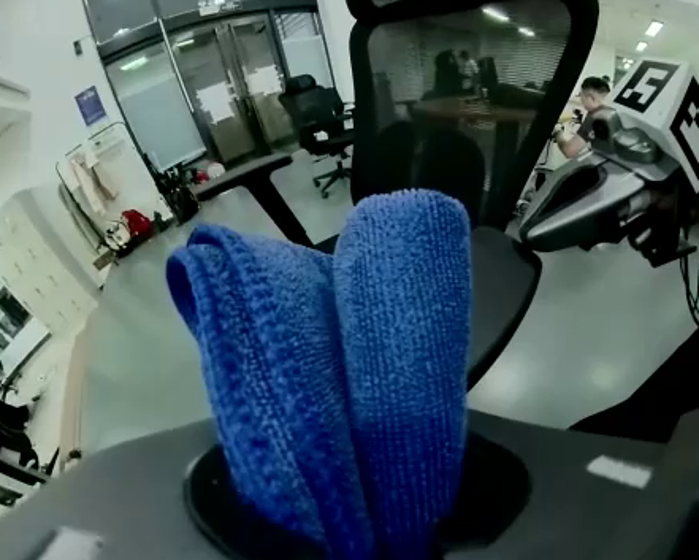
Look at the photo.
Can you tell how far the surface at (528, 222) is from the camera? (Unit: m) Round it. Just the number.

0.2

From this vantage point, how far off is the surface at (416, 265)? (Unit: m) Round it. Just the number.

0.1

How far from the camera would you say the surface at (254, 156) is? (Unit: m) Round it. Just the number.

3.5

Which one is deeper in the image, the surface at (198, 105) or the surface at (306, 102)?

surface at (198, 105)

